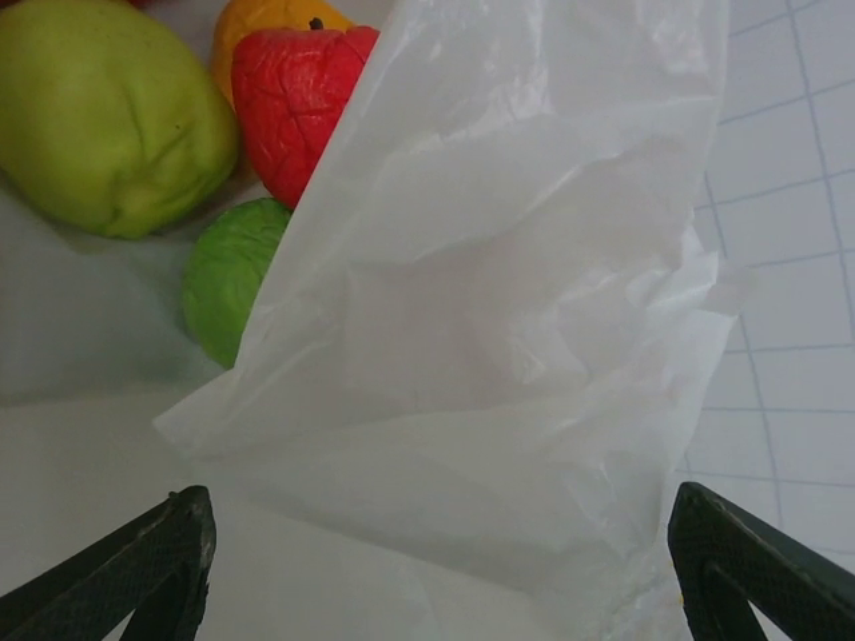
(1) Would the green fruit seen at (233, 254) appear on the right or left if this photo were shown unmirrored?
Solution: left
(2) If you counted objects on each side of the photo's vertical midline, which side's count, left or right, would leave out the green fruit seen at (233, 254)?
Solution: right
